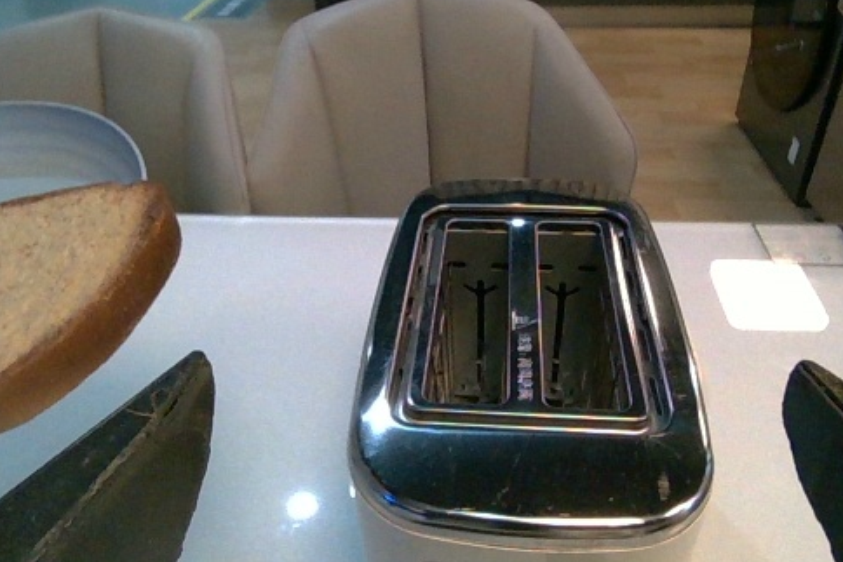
the toaster at pixel (526, 460) target offset from the fingertips - 26 millimeters to the right, 146 millimeters down and 113 millimeters forward.
the bread at pixel (6, 305) offset from the gripper tips along pointing direction - 94 millimeters.
the bread at pixel (6, 305) lateral position vs fingertips - 142 millimeters to the left.
